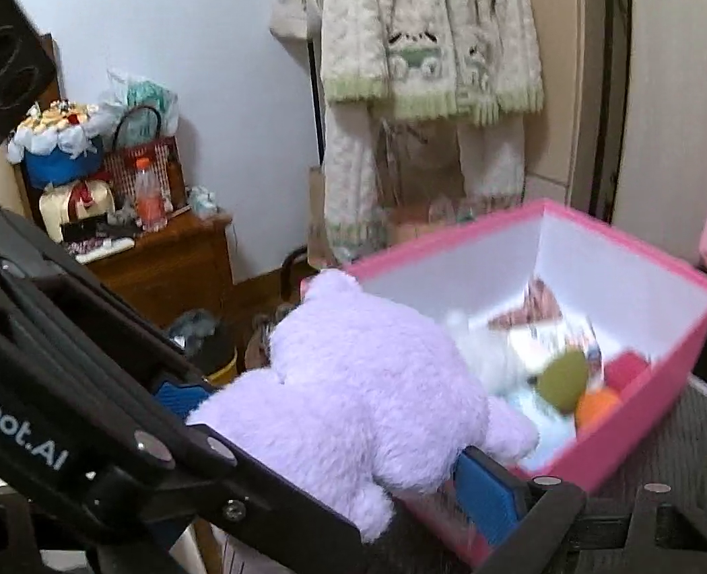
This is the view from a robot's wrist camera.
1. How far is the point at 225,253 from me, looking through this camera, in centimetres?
122.7 cm
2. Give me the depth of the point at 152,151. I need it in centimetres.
126.2 cm
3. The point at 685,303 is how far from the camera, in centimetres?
36.8 cm
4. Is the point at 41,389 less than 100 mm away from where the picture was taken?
yes
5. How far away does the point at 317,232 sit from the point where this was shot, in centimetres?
164.4 cm
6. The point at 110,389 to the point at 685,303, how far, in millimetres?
440 mm
